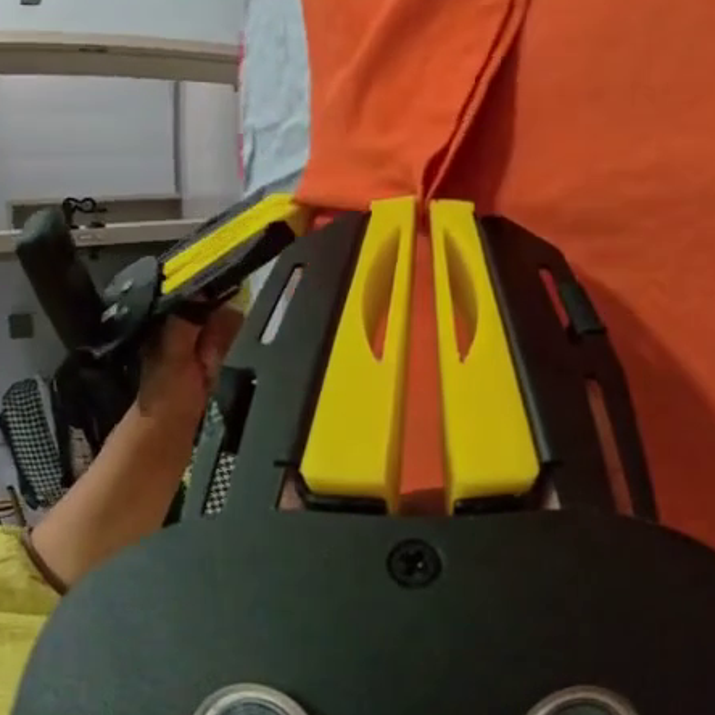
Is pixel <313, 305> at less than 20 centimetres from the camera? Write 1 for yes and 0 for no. 1
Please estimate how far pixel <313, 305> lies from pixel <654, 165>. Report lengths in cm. 13.1 centimetres
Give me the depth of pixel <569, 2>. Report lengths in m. 0.129 metres
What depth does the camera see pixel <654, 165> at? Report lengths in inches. 5.0 inches
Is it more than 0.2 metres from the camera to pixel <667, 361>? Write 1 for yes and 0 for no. 0
